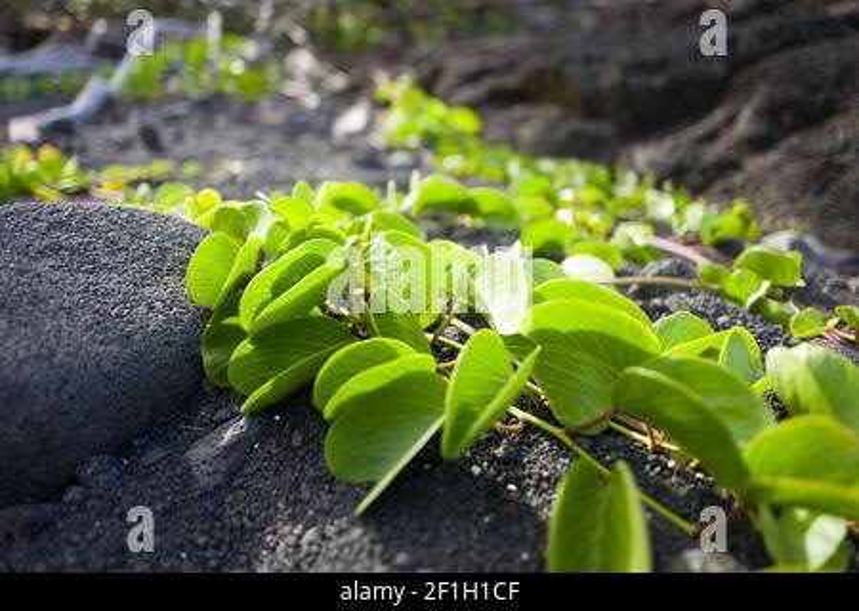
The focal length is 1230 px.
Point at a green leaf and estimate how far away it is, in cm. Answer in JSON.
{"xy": [697, 411], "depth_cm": 44.0}
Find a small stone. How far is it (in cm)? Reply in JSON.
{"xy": [703, 562], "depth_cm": 46.1}
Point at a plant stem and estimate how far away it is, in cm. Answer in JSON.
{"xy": [602, 468], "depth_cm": 47.7}
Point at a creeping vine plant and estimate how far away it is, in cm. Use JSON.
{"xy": [527, 342], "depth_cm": 51.7}
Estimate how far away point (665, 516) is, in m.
0.482
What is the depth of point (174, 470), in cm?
54.9
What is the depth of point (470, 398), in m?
0.473
